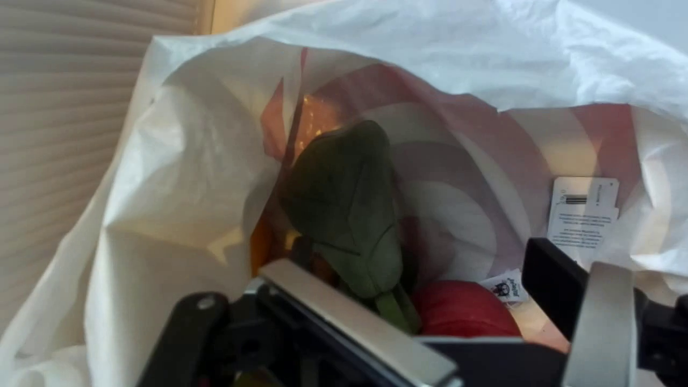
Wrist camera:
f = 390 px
Work out how much farther the dark green cloth leaf at (344,209) lies from the camera than the spot at (59,64) does.

Looks like 1.8 in.

does the spot at (547,368) sit further than 1.8 in away from the lens
(yes/no)

Yes.

The spot at (215,308) — depth?

I'd say 3.9 in.

